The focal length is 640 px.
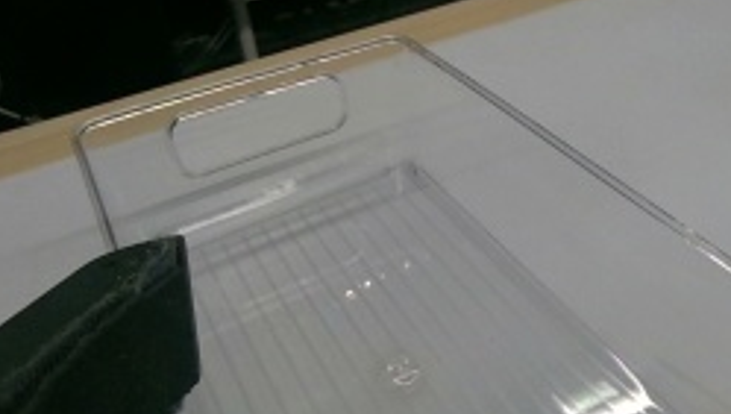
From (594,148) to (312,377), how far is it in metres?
0.21

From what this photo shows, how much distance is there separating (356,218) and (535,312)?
0.355 feet

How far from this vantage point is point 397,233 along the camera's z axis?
0.32 m

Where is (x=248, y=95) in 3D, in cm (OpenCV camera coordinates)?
(-5.4, -5.3, 31.2)

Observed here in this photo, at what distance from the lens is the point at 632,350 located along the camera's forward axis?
0.25m

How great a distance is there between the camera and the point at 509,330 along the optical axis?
0.27 metres

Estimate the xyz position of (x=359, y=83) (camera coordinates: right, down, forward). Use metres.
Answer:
(-0.002, -0.064, 0.334)

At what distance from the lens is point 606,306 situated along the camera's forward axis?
26.9cm

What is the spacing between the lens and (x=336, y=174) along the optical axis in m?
0.37

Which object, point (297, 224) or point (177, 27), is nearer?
point (297, 224)

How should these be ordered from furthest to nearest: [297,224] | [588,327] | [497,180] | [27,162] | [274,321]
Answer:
[27,162] → [297,224] → [497,180] → [274,321] → [588,327]

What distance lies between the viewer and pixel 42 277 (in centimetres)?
32.8

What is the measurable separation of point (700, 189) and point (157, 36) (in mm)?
1331

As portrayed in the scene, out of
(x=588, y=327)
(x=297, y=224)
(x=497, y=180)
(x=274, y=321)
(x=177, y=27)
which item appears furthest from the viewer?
(x=177, y=27)

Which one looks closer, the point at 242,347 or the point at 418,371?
the point at 418,371

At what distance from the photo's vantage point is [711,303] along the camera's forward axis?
201 millimetres

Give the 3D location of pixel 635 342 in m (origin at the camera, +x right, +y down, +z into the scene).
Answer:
(0.113, 0.056, 0.253)

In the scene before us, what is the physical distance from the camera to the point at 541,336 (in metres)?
0.26

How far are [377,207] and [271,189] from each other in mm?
63

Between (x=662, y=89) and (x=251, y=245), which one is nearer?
(x=251, y=245)

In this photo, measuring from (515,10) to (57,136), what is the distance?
38.1 centimetres

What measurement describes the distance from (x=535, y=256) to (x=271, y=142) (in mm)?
184

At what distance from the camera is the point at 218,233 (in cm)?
33.9
